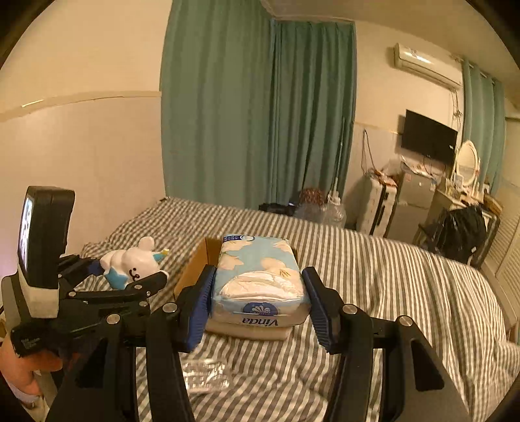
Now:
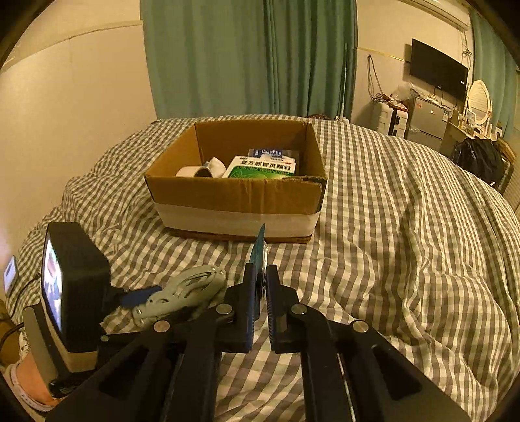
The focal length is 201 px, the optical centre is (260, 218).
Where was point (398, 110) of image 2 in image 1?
[388, 187]
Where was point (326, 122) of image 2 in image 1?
[313, 226]
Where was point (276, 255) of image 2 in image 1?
[261, 350]
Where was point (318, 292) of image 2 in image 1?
[287, 375]
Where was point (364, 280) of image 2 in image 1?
[320, 368]
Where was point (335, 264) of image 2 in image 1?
[301, 358]
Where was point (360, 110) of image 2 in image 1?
[352, 184]
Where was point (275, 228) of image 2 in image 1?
[261, 334]
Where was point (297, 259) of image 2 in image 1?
[275, 354]
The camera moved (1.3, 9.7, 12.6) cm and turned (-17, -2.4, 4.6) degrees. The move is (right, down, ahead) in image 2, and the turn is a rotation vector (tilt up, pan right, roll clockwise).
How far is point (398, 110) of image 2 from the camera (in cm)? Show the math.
Same point in image 1: (388, 187)
Lens distortion: too large to triangulate
Estimated depth ≈ 119.6 cm
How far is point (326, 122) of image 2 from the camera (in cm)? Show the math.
Same point in image 1: (313, 226)
Lens distortion: too large to triangulate
Estimated depth ≈ 50.6 cm
